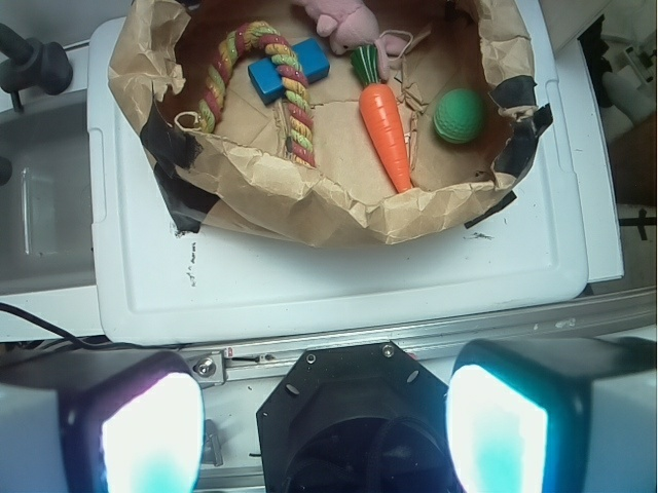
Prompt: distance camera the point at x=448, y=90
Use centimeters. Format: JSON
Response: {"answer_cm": 28.1}

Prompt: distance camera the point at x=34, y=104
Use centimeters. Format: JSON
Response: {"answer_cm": 31.7}

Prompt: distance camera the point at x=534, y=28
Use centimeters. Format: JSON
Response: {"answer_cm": 28.9}

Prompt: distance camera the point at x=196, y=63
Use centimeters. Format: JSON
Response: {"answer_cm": 28.5}

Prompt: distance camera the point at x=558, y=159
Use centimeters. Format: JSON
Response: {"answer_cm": 29.3}

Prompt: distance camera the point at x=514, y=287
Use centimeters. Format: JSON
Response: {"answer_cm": 29.1}

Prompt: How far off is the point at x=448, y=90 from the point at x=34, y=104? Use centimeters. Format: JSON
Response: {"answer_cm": 40.1}

